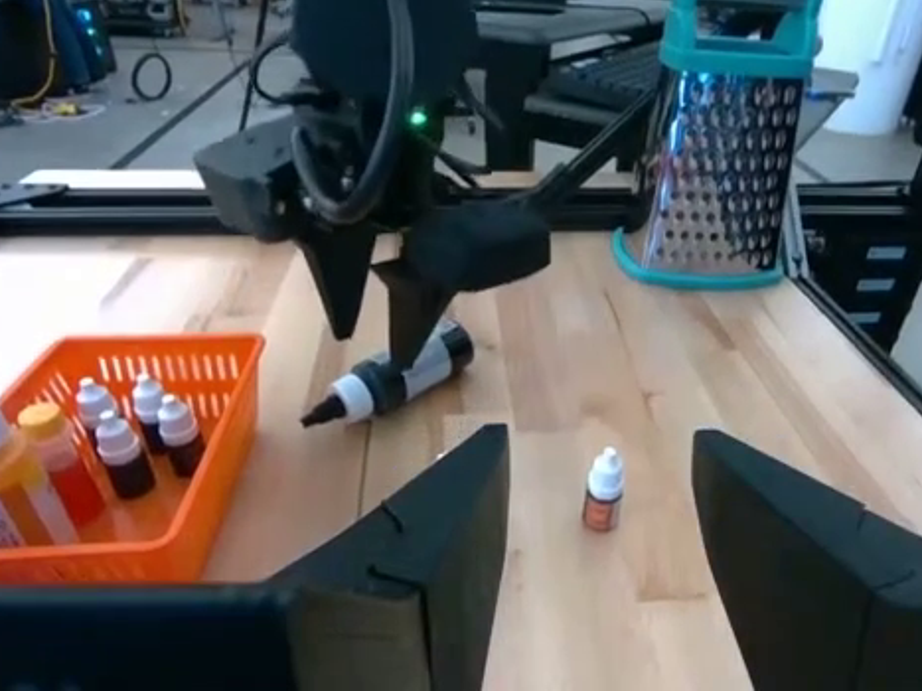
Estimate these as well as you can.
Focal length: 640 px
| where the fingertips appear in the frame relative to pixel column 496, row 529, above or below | above |
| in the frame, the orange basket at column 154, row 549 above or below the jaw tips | below |
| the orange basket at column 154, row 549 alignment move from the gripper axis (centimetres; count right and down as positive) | (-16.0, 10.2) |
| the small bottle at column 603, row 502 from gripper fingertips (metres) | 0.223 |
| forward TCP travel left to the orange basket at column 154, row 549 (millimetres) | 104 |
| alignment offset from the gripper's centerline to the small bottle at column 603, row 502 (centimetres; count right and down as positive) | (1.8, 13.1) |
